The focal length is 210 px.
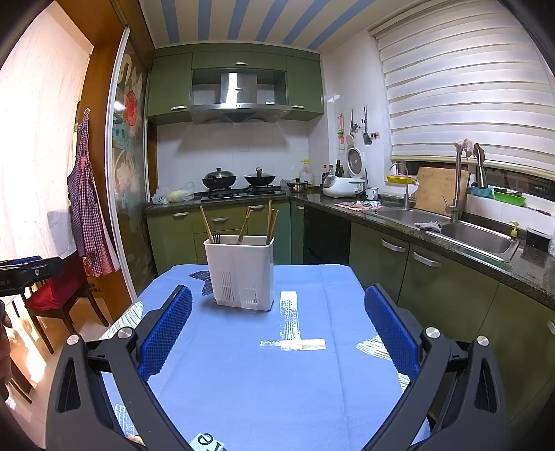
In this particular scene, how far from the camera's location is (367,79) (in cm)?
139.5

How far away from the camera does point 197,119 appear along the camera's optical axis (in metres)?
1.841

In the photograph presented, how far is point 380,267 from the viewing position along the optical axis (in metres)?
0.887

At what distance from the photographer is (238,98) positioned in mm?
1766

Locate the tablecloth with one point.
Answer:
(278, 382)

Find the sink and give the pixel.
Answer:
[475,239]

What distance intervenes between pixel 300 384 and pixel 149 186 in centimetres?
204.4

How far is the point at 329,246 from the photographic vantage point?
1.339 metres

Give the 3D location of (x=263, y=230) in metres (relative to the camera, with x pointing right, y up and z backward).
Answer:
(-0.112, -0.010, -1.908)

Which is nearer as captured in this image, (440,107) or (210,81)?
(440,107)

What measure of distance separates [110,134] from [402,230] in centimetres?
157.9

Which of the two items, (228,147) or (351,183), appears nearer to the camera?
(351,183)

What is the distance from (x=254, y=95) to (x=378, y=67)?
1.198 meters

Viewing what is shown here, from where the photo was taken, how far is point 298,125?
2323 millimetres

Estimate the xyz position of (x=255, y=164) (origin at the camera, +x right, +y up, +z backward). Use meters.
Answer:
(-0.219, 0.710, -2.280)

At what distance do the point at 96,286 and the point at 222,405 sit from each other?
4.967ft

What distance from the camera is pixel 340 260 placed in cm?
123.2

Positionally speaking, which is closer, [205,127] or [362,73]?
[362,73]

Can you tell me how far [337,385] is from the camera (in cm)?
25.1
